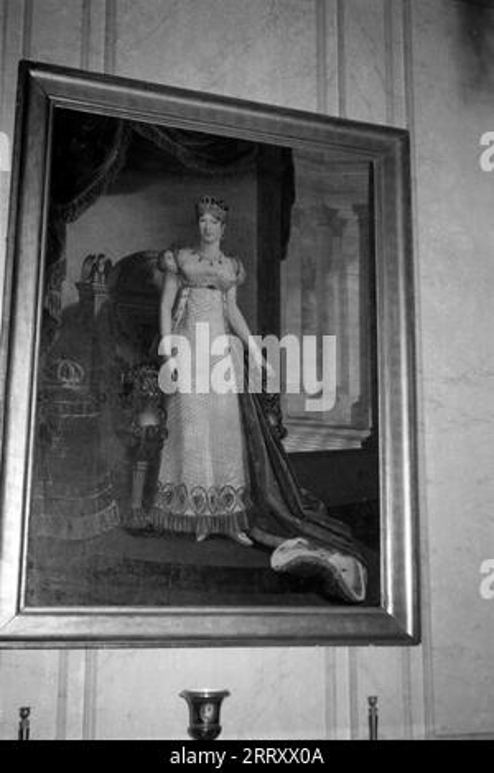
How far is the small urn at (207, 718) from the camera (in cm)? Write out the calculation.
Endpoints: (179, 695), (229, 695)
Physical size ~ 16.0 cm
Apparent size = 229 - 179 = 50 px
Focal length ~ 950 px
Depth = focal length * physical size / apparent size = 950 * 16.0 / 50 = 304.0 cm
